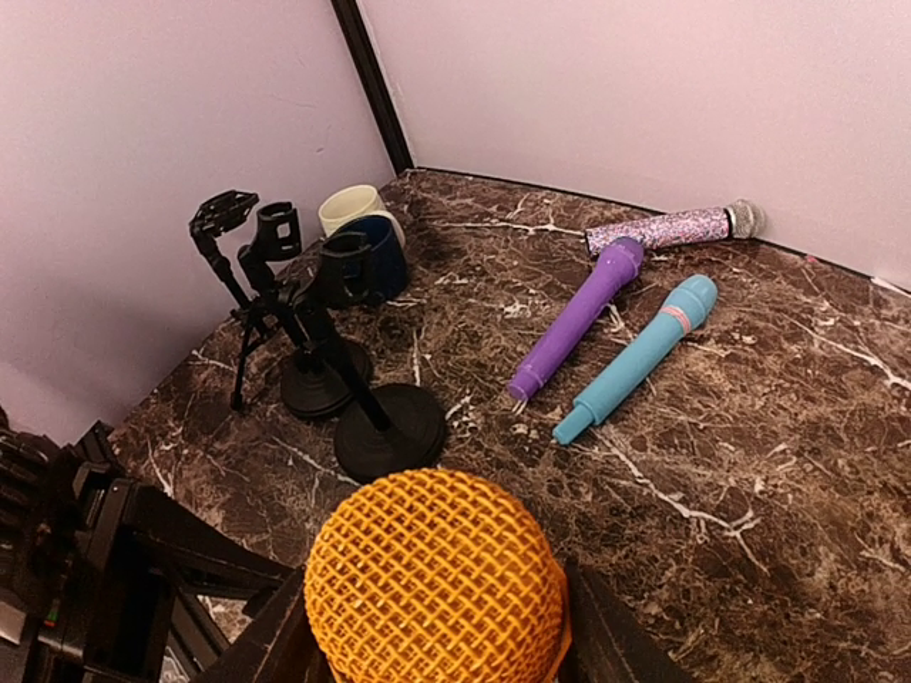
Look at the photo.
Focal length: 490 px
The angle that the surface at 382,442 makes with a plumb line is 86 degrees.
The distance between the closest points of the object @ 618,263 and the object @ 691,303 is 0.042 m.
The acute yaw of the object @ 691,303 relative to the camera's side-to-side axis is 35 degrees.
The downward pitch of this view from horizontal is 45 degrees.
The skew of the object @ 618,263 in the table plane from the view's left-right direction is 45 degrees.
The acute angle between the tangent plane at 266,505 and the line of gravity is 90 degrees.
